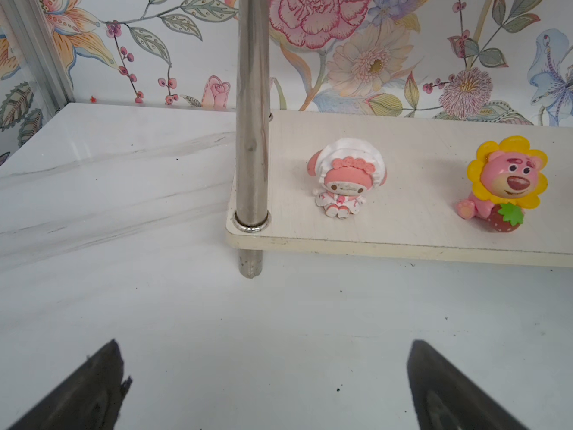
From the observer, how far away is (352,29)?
456 millimetres

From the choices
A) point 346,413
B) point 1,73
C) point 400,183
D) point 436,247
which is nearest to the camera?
point 346,413

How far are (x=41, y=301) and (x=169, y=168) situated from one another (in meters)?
0.190

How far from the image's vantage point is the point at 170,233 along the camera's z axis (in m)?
0.300

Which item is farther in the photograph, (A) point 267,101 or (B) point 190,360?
(B) point 190,360

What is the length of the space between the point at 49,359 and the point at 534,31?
2.425 ft

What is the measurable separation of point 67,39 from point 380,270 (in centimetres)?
57.1

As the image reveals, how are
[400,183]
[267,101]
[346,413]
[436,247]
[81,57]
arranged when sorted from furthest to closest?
[81,57], [400,183], [436,247], [346,413], [267,101]

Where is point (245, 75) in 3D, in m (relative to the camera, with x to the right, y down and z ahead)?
(-0.022, -0.070, 0.149)

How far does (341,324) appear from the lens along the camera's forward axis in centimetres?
25.5

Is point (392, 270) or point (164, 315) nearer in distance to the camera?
point (164, 315)

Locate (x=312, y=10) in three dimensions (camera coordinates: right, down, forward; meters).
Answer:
(0.039, -0.297, 0.434)

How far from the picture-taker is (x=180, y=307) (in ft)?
0.819

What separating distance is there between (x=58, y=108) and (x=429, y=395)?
2.102ft

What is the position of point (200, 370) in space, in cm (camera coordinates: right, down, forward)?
(-6.5, 10.8, 22.0)

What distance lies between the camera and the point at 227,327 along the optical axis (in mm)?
243

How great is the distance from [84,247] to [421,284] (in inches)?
12.95

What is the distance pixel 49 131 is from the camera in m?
0.397

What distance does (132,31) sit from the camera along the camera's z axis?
43.5cm

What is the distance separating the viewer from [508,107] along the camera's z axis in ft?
1.839

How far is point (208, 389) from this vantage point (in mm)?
213

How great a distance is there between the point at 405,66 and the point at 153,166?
43.9cm

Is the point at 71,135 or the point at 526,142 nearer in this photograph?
the point at 526,142
